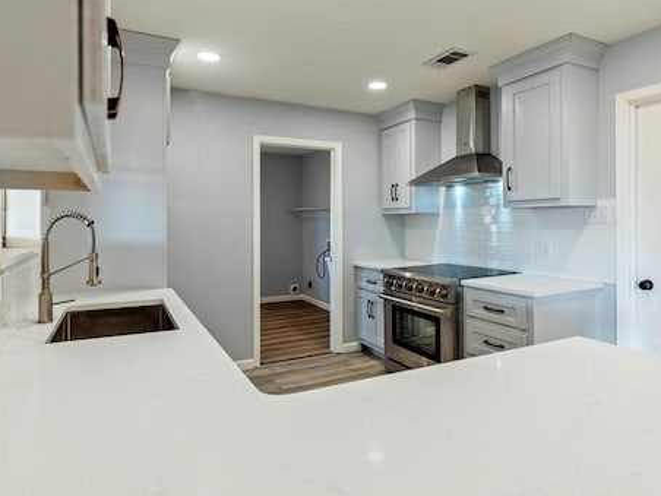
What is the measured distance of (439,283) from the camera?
3153 mm

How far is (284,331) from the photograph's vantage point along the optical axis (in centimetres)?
535

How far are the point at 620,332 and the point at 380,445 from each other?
250 cm

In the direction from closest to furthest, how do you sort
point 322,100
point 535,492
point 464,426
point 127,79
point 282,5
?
point 535,492, point 464,426, point 282,5, point 127,79, point 322,100

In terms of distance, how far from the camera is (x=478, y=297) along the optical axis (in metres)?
2.88

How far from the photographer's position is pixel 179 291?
11.9 ft

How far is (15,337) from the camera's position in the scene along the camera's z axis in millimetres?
1571

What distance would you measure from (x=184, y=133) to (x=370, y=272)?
76.9 inches

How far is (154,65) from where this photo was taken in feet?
9.20

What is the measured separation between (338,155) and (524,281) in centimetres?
215

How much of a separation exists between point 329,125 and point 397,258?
4.83 feet

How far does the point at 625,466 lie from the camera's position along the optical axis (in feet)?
2.10

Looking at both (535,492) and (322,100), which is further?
(322,100)

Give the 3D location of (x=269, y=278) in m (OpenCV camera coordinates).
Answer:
(-0.98, 0.51, 7.48)

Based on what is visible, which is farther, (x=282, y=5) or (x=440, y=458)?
(x=282, y=5)

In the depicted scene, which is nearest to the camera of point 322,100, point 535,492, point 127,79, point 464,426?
point 535,492

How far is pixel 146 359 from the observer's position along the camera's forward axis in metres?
1.27

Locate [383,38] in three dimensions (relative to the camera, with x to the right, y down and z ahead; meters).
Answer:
(0.33, -1.24, 2.69)

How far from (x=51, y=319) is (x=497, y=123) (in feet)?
10.5

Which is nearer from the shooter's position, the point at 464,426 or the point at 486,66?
the point at 464,426

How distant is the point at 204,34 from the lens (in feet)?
8.78

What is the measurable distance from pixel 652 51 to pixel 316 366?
10.7 ft

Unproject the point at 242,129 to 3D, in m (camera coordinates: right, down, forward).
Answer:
(-0.73, -0.99, 3.86)
